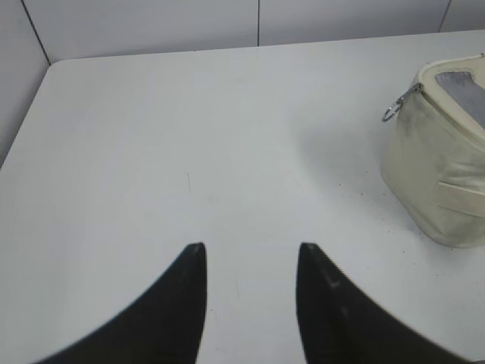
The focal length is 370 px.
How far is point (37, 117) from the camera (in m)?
0.559
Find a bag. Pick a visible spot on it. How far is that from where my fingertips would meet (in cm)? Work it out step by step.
Where the fingertips would meet: at (249, 267), depth ≈ 12.0 cm
Bag: at (439, 152), depth ≈ 34.7 cm
Forward = object depth - fingertip depth = 34.7 - 12.0 = 22.7 cm
Right of the fingertips ≈ 18.0 cm
Down from the fingertips ≈ -4.7 cm
Distance = √(forward² + right² + down²) = √(22.7² + 18.0² + (-4.7)²) = 29.3 cm
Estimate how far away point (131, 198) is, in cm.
45.2
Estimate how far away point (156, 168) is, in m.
0.484
